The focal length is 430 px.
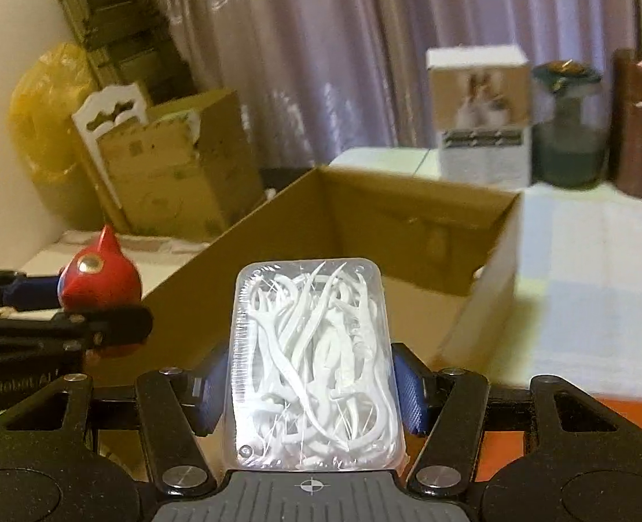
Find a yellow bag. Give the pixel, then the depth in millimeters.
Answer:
(43,137), 1179 millimeters

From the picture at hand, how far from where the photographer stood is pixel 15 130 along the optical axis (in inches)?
46.32

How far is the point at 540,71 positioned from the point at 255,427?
57.8 centimetres

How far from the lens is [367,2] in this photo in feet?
4.242

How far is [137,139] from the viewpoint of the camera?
3.706ft

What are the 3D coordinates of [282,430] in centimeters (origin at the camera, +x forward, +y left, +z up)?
(9.9, 0.9, -4.1)

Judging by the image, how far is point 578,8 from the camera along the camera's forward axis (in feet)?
3.278

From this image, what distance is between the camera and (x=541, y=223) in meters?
0.490

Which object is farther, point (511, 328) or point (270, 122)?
point (270, 122)

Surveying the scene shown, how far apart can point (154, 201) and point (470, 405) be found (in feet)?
4.201

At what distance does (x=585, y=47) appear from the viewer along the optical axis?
3.551ft

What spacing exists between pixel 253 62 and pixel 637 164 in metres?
1.514

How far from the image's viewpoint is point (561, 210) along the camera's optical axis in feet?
1.648

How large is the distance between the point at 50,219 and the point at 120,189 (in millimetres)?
435

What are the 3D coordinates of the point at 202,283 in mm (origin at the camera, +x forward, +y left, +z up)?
(351, 99, -19)

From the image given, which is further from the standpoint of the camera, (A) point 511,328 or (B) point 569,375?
(A) point 511,328

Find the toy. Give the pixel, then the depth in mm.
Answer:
(98, 276), 190 mm

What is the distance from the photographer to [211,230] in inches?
48.26
